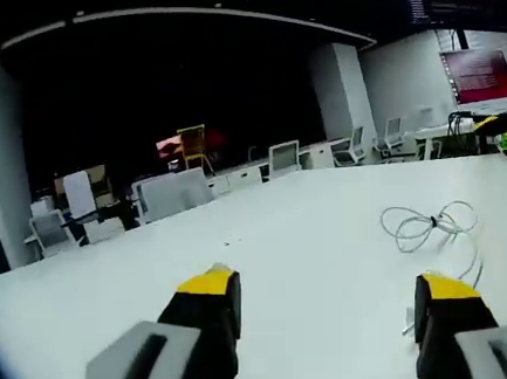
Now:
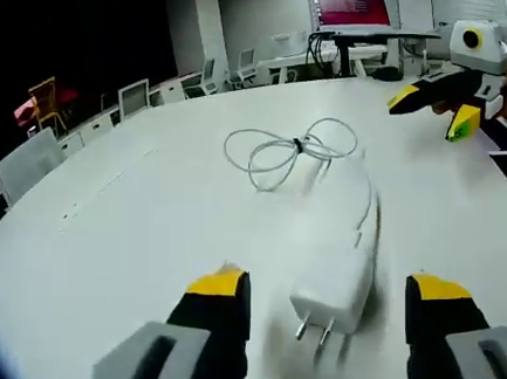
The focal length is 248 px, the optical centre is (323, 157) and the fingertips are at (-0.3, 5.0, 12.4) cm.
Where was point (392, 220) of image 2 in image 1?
[490, 278]
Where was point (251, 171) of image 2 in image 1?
[397, 237]
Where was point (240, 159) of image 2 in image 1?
[391, 228]
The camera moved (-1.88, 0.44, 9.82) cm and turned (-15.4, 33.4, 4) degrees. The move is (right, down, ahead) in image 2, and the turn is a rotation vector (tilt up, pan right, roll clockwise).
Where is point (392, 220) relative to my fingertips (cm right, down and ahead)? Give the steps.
Same point in image 1: (490, 278)
Lens distortion: too large to triangulate
Depth by eye ≈ 19.1 cm
Right of the camera ≈ 5.7 cm
Down from the camera ≈ 5.1 cm
Offset = (right, down, depth) - fingertips = (5.7, 5.1, 19.1) - (-0.3, 5.0, 12.4) = (6.0, 0.1, 6.7) cm
Between the fingers? no
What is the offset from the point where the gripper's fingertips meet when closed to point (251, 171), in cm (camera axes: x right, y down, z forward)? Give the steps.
Same point in image 1: (397, 237)
Lens distortion: small
Without the rotation = (397, 237) rotated by (15.4, -33.4, -4) degrees = (250, 166)
Parallax in y = 166 - 171 = -5 px, too small to triangulate
Depth by eye ≈ 27.7 cm
Right of the camera ≈ -8.3 cm
Down from the camera ≈ 1.6 cm
Offset = (right, down, depth) - fingertips = (-8.3, 1.6, 27.7) - (-0.3, 5.0, 12.4) = (-8.0, -3.4, 15.3) cm
Between the fingers? no
